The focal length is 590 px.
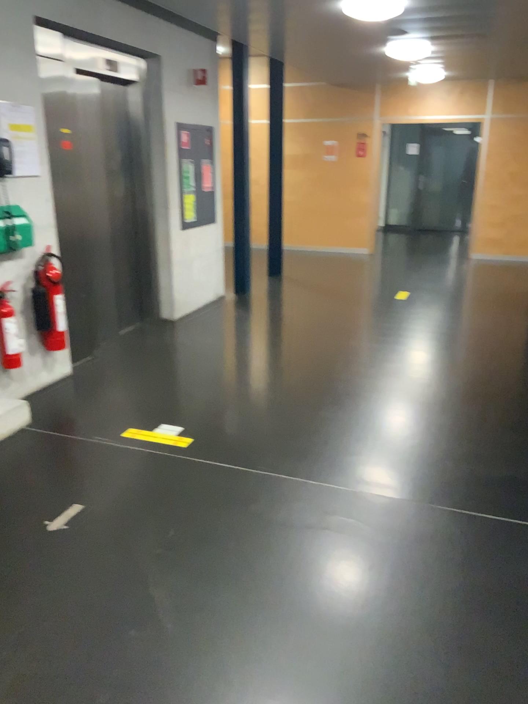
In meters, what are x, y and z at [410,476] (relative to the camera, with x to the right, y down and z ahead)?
(0.72, 0.64, 2.87)

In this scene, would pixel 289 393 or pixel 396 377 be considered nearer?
pixel 289 393

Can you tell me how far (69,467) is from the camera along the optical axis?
2938mm

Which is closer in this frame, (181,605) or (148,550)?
(181,605)

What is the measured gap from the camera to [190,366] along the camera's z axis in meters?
4.38

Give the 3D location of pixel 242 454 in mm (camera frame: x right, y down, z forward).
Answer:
(-110, 577, 3092)

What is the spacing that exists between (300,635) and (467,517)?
3.34ft

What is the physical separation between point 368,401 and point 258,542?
1.58 metres

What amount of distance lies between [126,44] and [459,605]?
4.26 m

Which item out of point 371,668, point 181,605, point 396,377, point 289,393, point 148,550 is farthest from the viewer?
point 396,377

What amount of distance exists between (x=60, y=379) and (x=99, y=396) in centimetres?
40

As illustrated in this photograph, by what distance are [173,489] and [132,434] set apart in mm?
632

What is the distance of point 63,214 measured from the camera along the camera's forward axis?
4.20 metres

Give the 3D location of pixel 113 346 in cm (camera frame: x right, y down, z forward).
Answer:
(-121, 2, 474)

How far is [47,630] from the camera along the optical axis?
1929mm

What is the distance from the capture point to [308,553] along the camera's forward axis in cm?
230

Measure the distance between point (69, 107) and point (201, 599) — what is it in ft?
12.1

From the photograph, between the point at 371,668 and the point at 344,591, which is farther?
the point at 344,591

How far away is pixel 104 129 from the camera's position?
4.68 meters

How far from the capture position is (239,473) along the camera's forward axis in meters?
2.91

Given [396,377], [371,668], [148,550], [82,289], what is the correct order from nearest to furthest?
[371,668], [148,550], [396,377], [82,289]

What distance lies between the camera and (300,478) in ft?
9.39

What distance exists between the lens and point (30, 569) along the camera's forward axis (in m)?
2.21
